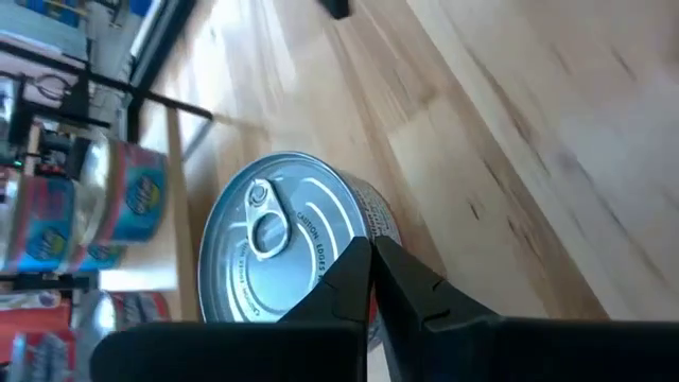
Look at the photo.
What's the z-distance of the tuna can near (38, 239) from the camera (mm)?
273 mm
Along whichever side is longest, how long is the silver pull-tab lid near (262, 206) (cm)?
3.1 cm
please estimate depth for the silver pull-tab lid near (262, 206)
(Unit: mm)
138 mm
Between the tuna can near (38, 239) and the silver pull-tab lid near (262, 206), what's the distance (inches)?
10.0 in
